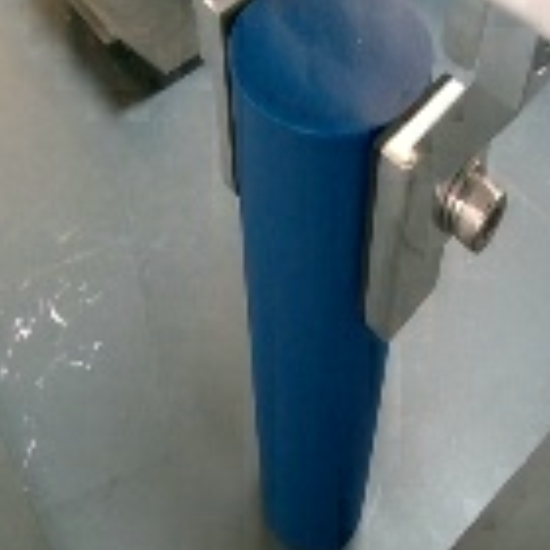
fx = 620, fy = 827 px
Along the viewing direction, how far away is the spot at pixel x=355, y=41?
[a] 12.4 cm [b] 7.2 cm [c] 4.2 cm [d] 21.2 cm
[a] 12.4 cm
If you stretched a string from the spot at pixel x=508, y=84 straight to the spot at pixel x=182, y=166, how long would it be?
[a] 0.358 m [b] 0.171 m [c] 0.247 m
[c] 0.247 m
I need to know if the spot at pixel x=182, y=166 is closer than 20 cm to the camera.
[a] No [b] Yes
[a] No
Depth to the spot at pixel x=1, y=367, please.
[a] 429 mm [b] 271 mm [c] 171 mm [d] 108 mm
[b] 271 mm
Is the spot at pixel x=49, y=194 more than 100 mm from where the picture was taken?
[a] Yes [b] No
[a] Yes
